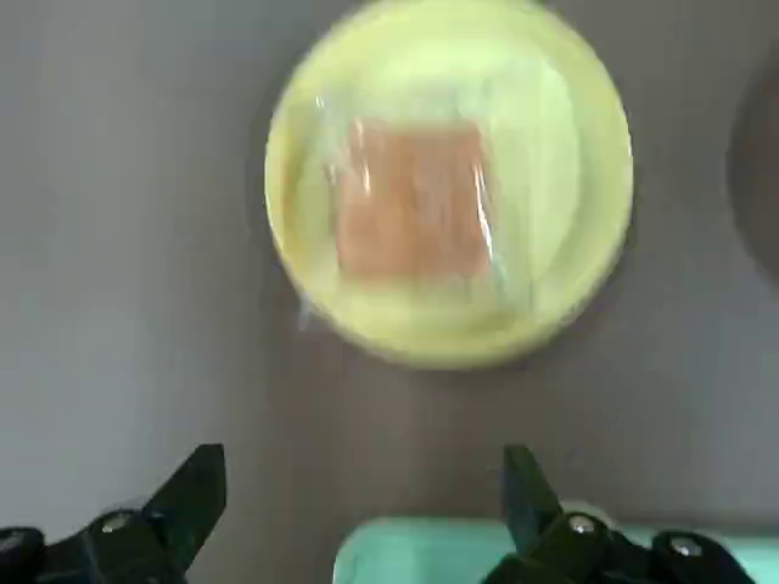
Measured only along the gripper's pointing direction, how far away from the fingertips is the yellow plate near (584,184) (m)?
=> Close to 0.101m.
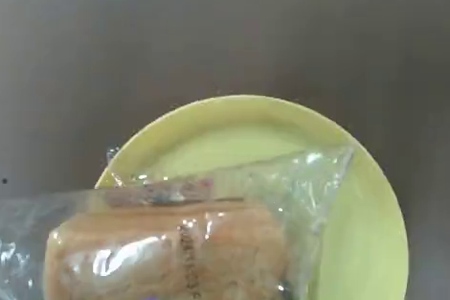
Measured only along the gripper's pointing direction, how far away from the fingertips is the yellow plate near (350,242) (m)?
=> Close to 0.068m.
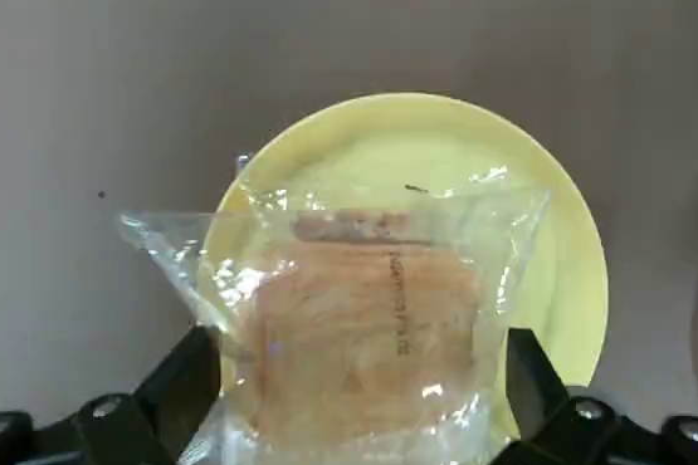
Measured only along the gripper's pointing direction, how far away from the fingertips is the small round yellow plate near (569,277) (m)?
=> Close to 0.077m.
